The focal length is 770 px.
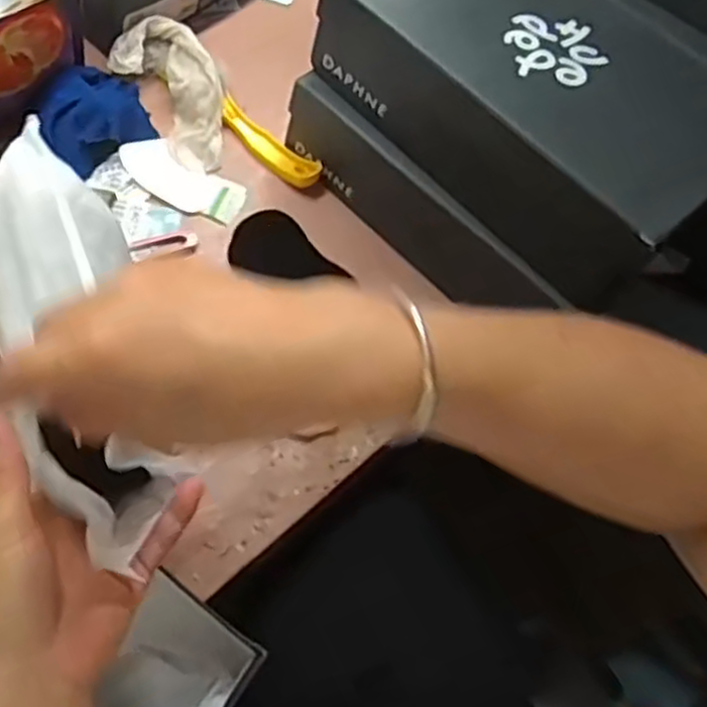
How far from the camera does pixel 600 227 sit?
1.802 feet

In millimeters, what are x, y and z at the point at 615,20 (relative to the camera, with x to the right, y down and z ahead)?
(186, -252, 606)

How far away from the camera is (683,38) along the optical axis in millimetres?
616

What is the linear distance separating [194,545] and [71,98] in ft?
1.304

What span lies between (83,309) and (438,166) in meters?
0.425

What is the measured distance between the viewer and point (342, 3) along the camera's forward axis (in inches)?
22.72

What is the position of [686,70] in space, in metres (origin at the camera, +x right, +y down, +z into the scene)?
(0.229, -0.209, 0.603)

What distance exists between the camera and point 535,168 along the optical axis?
21.87 inches

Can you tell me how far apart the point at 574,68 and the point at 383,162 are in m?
0.154

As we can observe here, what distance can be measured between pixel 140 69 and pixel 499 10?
323 mm

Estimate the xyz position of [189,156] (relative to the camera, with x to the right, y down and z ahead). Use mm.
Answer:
(-157, -188, 696)

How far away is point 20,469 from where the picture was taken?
1.145 ft

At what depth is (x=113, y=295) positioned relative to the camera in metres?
0.247

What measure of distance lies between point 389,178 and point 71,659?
1.462 feet

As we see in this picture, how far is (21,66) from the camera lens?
611mm

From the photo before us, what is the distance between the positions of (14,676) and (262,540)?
10.33 inches

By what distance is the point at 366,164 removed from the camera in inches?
26.08

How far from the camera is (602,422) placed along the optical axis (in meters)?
0.313
